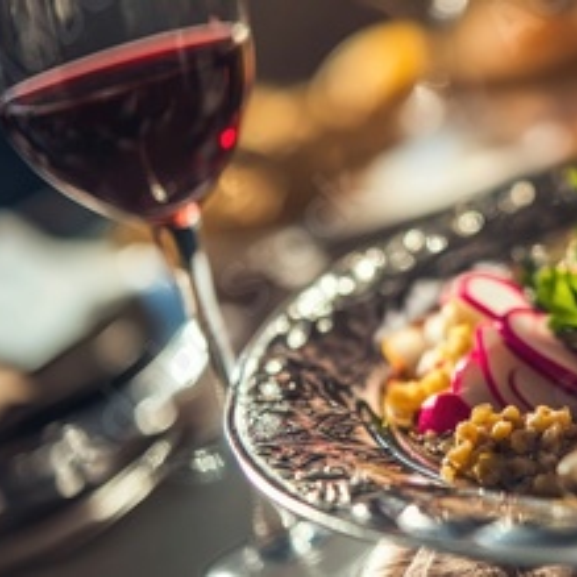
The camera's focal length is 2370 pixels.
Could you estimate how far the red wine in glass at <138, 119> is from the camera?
0.643 m.
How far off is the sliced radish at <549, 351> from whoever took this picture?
0.650 m.
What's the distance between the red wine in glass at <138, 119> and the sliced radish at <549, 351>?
0.128 m.
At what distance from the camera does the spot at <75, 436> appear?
0.727 m.
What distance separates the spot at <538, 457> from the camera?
0.586 m.
